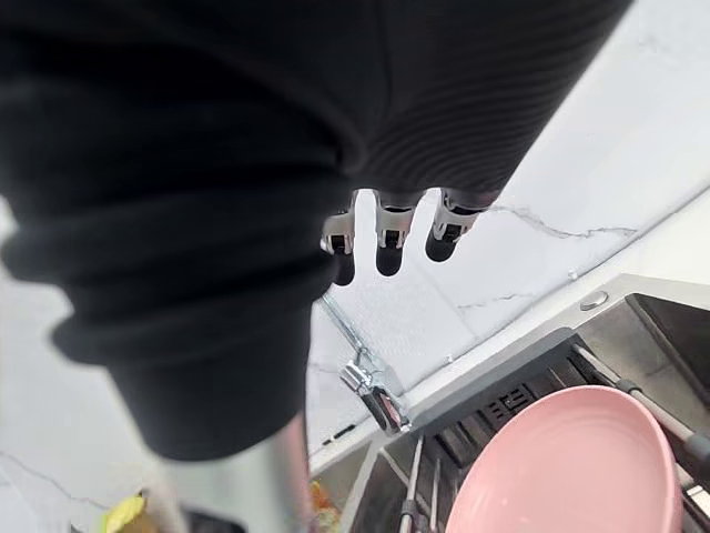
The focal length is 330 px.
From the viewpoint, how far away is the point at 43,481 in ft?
2.234

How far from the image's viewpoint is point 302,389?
7.5 cm

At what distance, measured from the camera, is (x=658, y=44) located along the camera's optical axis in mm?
380

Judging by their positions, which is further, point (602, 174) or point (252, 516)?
point (602, 174)

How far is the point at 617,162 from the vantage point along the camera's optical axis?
41.8cm

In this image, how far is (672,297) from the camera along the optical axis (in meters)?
0.257

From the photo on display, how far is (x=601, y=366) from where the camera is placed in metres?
0.272

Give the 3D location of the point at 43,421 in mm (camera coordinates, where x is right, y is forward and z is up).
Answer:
(-582, 638, -270)

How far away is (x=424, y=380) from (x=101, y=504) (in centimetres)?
67.1

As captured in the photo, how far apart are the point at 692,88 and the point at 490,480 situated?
494mm

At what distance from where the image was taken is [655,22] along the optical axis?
1.235 feet

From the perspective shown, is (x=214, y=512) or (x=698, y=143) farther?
(x=698, y=143)

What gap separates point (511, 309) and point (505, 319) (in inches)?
0.68

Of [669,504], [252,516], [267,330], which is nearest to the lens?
[267,330]

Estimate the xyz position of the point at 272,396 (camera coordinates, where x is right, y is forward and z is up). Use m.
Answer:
(-0.015, 0.068, -0.024)

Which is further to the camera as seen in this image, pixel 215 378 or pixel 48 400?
pixel 48 400

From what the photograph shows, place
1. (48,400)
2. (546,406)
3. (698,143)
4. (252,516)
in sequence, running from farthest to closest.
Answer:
(48,400) > (698,143) > (546,406) > (252,516)

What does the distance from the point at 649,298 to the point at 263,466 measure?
347 mm

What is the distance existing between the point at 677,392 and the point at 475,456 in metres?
0.196

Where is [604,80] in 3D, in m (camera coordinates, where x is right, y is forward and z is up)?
(0.314, 0.404, 0.244)

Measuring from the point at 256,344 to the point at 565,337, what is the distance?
36.2 cm

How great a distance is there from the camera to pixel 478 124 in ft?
0.212

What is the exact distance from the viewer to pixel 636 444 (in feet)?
0.613
